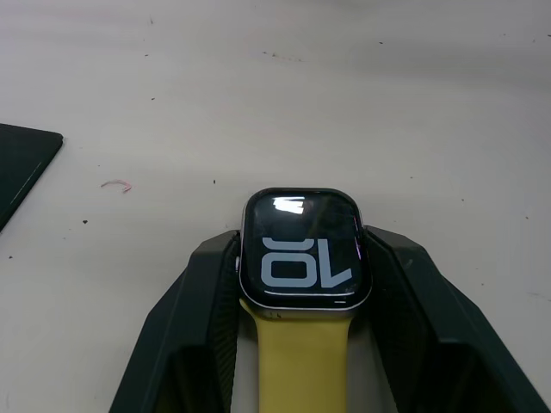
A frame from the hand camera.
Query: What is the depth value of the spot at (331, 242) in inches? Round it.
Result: Maybe 4 in.
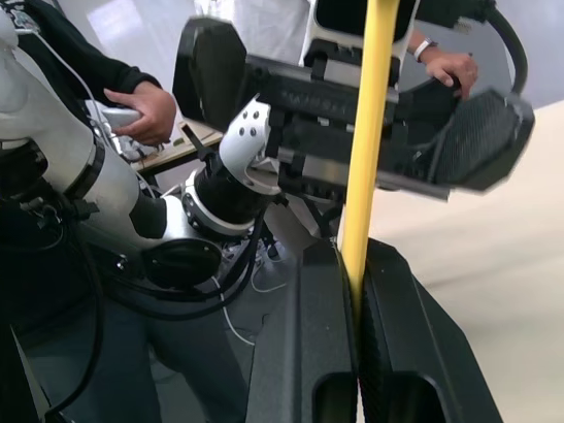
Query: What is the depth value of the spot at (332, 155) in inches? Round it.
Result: Maybe 6 in.
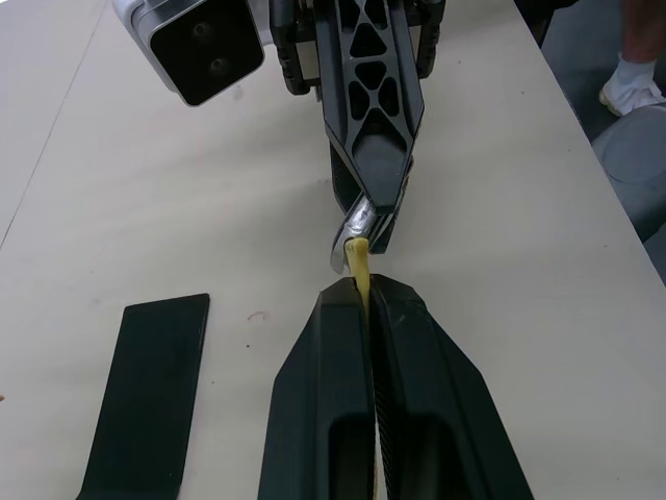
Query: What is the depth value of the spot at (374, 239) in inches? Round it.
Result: Maybe 5 in.
